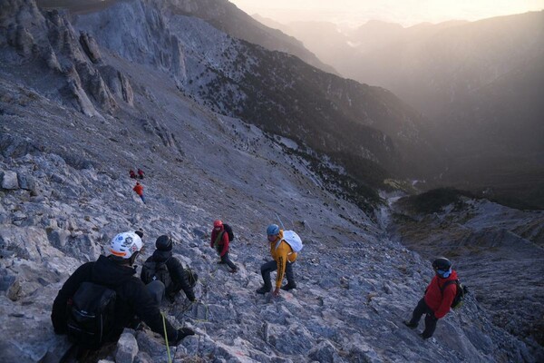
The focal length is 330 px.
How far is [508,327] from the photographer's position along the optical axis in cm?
1464

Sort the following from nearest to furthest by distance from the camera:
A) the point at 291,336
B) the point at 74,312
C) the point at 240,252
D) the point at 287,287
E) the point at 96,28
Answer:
1. the point at 74,312
2. the point at 291,336
3. the point at 287,287
4. the point at 240,252
5. the point at 96,28

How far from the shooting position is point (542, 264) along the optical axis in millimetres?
22875

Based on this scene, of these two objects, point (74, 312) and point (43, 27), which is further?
point (43, 27)

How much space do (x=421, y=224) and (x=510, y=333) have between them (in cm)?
4439

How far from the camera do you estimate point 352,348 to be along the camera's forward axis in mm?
7676

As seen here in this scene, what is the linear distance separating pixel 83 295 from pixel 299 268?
9.70 metres

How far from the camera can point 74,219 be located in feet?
31.1

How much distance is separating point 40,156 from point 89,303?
38.3ft

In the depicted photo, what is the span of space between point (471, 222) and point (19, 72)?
5611 centimetres

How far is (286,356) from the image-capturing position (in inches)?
270

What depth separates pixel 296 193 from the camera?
44281 millimetres

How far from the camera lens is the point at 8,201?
8.62 meters

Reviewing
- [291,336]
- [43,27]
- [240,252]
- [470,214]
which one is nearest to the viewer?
[291,336]

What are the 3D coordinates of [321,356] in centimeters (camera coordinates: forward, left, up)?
(698, -103, -364)

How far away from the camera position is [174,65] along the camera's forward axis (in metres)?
74.4

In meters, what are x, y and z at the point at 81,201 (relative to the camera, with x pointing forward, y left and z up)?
(11.74, 6.70, -0.68)

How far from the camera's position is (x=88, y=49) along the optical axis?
120 ft

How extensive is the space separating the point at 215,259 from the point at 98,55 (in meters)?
36.3

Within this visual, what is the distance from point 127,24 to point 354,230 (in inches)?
2257

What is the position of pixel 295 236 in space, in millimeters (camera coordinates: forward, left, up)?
(9078, -628, -1489)

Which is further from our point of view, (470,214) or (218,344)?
(470,214)
